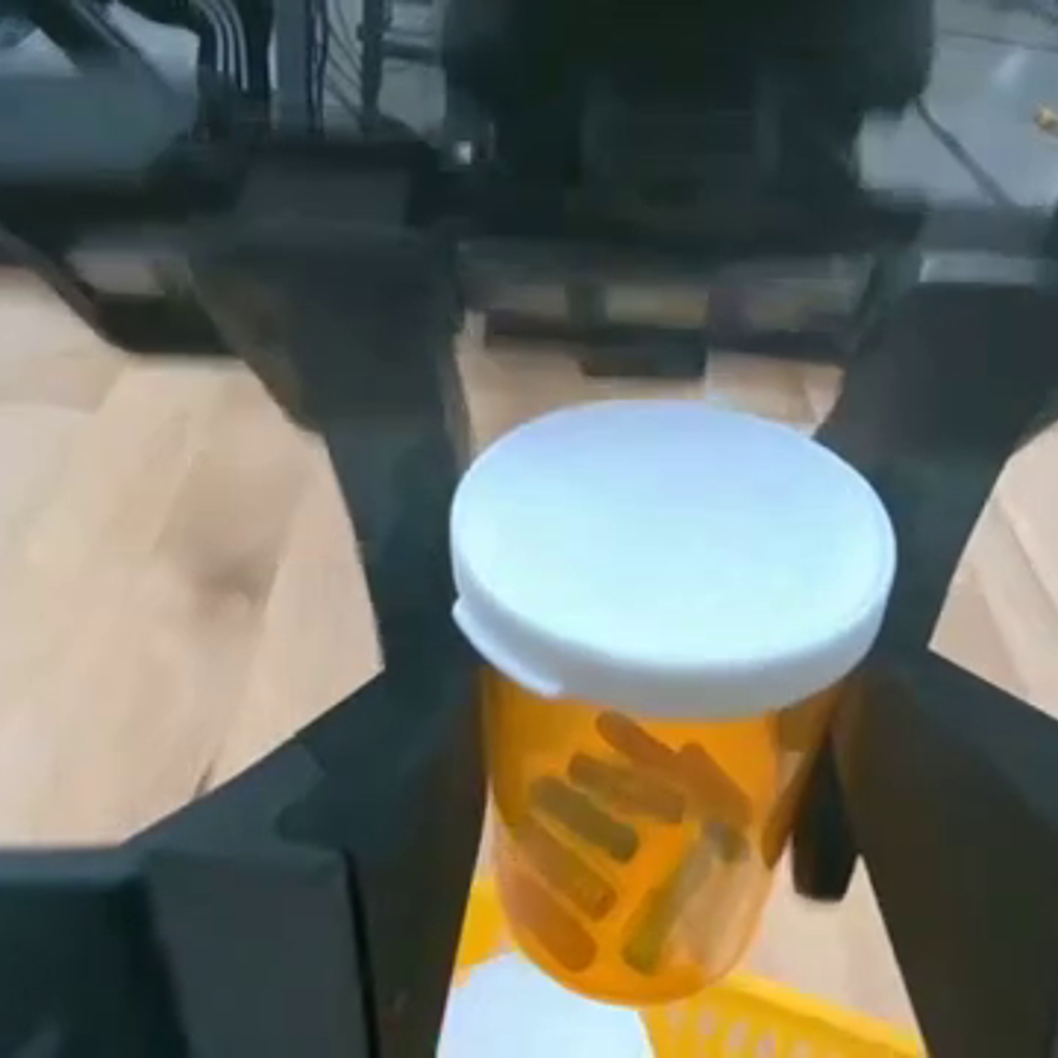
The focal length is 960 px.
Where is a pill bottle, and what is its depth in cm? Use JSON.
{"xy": [671, 533], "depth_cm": 10.1}
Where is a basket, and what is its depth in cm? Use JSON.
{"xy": [750, 1018], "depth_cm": 21.3}
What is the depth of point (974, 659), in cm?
37.3
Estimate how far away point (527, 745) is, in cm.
9.8
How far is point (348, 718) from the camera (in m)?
0.080
